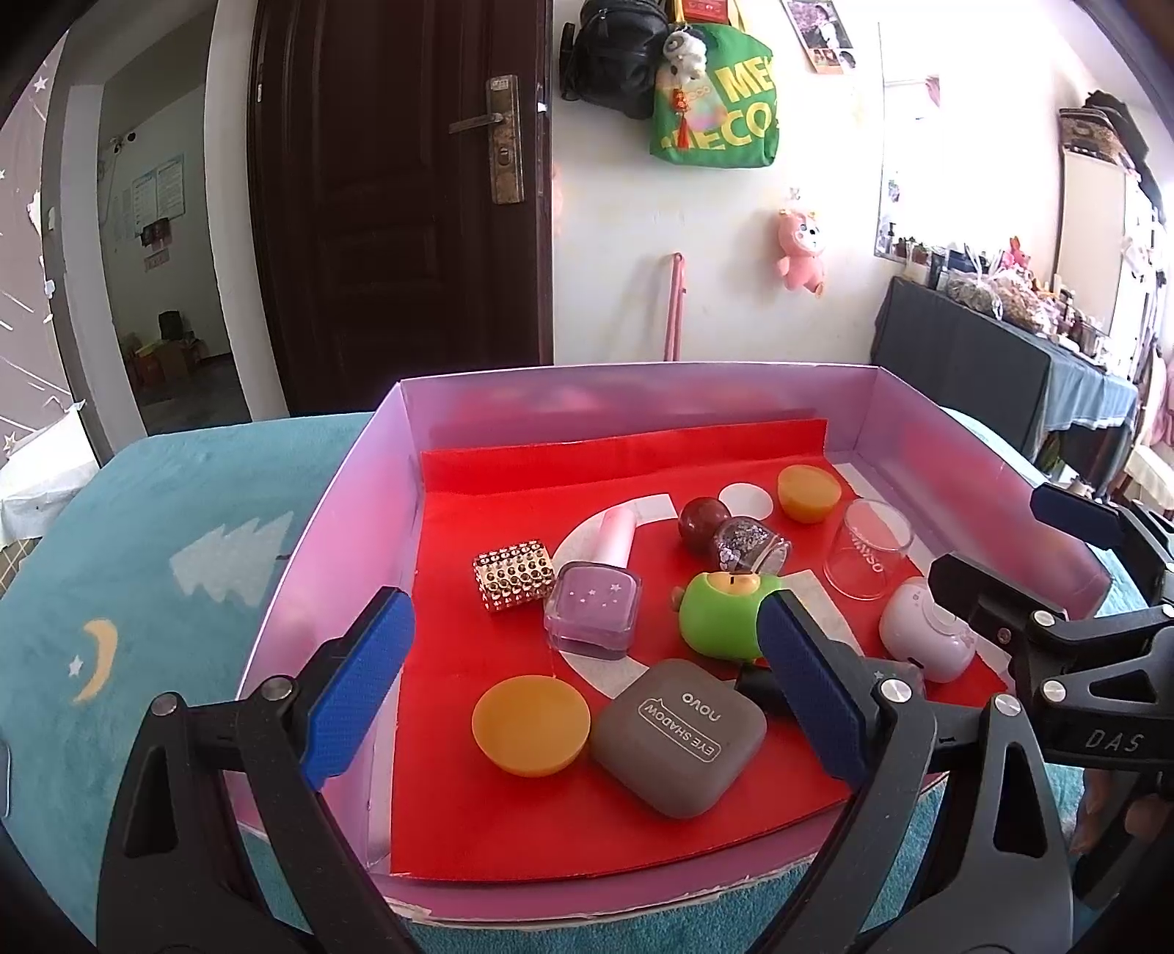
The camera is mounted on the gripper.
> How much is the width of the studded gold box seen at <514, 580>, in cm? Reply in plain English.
Approximately 3.2 cm.
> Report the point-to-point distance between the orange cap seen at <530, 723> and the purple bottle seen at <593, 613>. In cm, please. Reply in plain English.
Roughly 5.0 cm in a straight line.
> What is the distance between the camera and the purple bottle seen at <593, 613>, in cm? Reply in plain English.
16.5 cm or so.
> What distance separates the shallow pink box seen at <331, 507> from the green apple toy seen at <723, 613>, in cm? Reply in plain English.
Straight line: 14.5 cm.
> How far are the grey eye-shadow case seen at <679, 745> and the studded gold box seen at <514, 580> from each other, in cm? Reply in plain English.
Around 9.3 cm, point to point.
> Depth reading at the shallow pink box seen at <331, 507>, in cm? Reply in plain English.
Around 14.4 cm.
